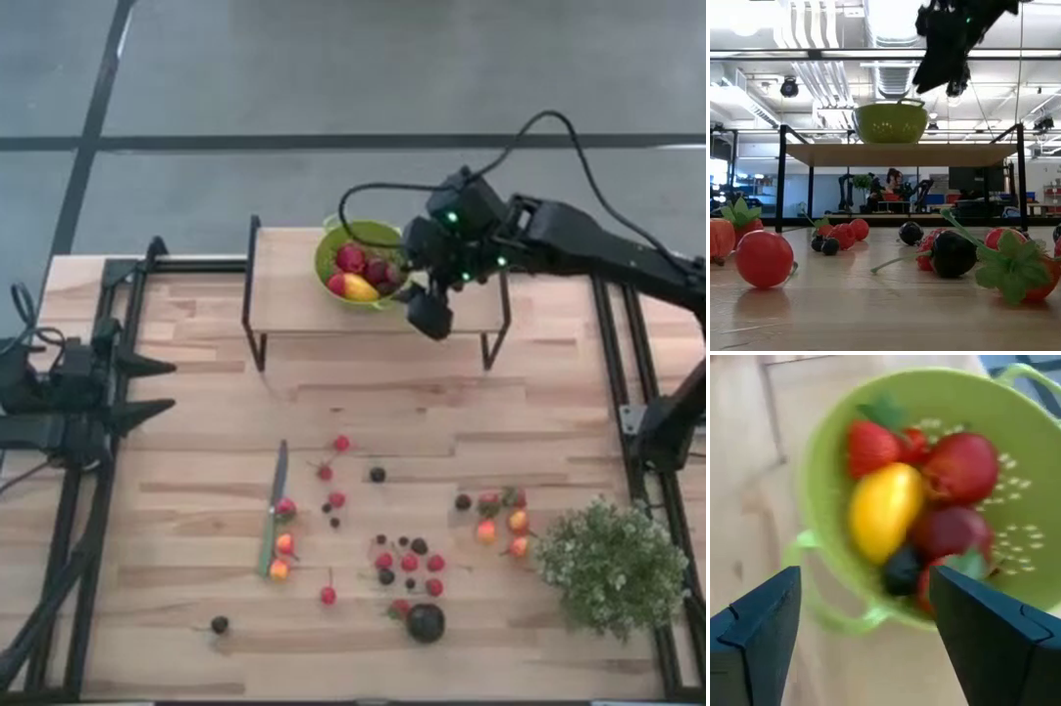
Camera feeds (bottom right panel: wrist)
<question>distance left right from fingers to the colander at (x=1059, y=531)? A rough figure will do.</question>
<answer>Right 11 centimeters</answer>
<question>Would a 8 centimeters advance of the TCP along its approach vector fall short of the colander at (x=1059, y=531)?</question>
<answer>Nope</answer>
